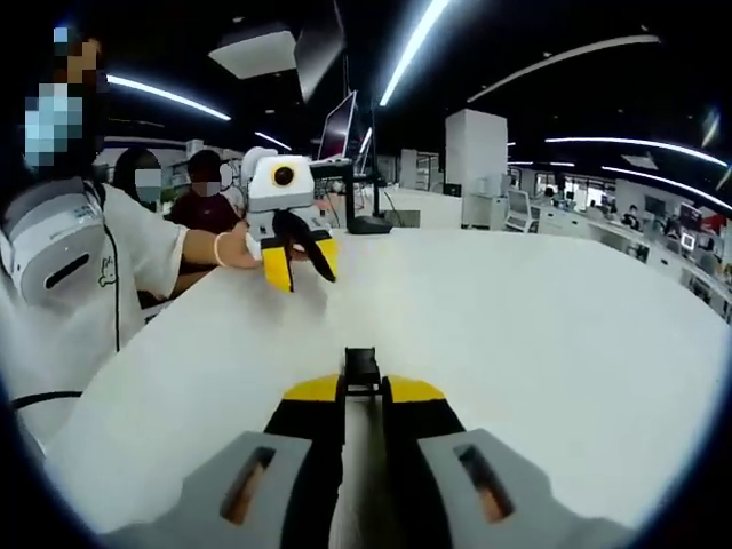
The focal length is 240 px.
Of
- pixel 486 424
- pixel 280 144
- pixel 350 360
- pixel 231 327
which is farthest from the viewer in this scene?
pixel 280 144

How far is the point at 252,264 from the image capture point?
319 millimetres

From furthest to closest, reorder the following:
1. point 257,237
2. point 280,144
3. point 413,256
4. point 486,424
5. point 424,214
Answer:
1. point 280,144
2. point 424,214
3. point 413,256
4. point 257,237
5. point 486,424

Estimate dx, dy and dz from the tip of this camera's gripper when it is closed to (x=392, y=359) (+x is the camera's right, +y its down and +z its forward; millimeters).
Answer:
(7, 3, 28)

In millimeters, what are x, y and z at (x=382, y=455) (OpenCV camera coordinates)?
(8, 84, 88)

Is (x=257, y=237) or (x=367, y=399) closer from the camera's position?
(x=367, y=399)

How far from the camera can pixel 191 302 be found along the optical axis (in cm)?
22.3

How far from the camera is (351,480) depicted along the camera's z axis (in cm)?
7.6

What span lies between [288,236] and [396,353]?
197 mm

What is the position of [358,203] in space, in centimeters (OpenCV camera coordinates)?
(-5.5, -57.7, 191.4)

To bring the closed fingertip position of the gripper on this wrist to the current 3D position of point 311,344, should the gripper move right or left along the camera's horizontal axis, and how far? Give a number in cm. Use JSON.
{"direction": "left", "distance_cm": 5.1}

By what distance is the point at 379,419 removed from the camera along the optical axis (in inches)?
4.33

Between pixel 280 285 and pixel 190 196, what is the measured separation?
1487 mm

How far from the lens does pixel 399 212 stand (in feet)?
6.69

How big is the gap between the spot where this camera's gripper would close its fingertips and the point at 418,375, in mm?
26

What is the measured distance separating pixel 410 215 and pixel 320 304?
1936mm

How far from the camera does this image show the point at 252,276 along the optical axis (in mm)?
299

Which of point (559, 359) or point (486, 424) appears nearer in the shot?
point (486, 424)

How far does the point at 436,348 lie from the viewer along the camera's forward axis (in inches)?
6.47

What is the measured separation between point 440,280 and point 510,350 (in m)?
0.14

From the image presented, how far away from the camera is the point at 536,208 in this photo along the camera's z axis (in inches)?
97.28

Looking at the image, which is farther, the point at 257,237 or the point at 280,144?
the point at 280,144

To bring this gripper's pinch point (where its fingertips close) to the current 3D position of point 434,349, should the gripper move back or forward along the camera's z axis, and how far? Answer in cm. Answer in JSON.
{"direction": "forward", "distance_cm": 3.6}

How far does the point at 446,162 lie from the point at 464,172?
884 millimetres

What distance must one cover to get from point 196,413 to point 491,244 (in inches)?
21.09

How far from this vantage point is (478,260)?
0.36 meters

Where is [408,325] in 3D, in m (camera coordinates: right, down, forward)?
(0.036, 0.043, 0.194)
